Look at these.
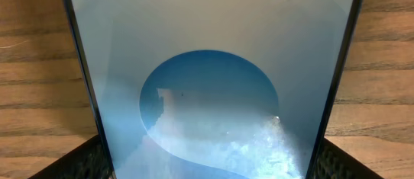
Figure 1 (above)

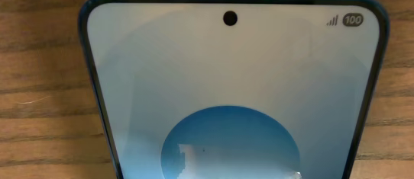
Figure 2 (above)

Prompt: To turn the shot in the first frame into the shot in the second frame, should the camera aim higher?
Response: yes

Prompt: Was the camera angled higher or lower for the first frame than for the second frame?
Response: lower

